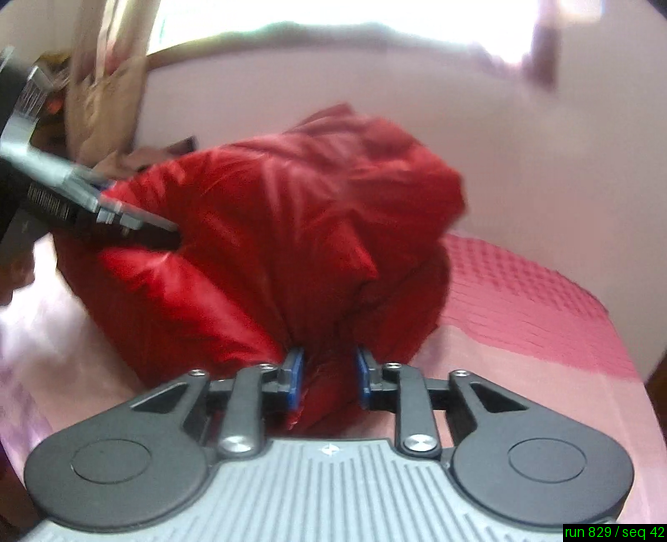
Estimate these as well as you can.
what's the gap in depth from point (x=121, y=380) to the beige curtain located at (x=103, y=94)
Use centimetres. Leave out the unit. 59
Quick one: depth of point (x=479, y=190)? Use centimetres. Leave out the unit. 51
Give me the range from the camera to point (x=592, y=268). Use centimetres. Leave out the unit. 46
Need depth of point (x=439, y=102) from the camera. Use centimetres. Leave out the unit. 49
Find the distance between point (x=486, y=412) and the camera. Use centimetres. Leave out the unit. 7
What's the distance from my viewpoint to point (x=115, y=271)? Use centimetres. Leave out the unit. 14
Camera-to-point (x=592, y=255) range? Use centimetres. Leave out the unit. 45
